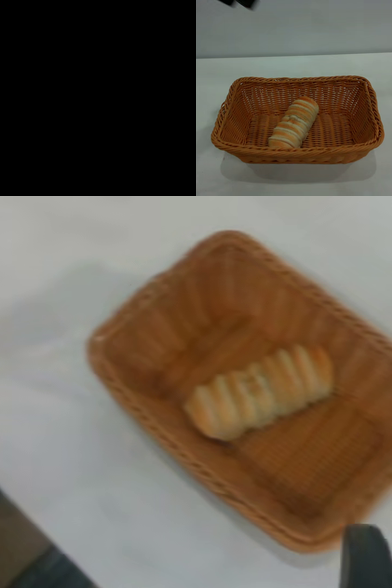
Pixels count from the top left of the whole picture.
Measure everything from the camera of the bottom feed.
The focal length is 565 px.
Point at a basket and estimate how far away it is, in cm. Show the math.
Position in the image: (139, 402)
Edge pixels: (142, 288), (389, 486)
Size in pixels = sqrt((389 - 142)^2 + (486 - 288)^2) = 317 px
True size: about 28.3 cm
Depth = focal length * true size / size in pixels = 565 * 28.3 / 317 = 50.4 cm
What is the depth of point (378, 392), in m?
0.539
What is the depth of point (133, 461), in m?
0.570
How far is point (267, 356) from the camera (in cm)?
55.3
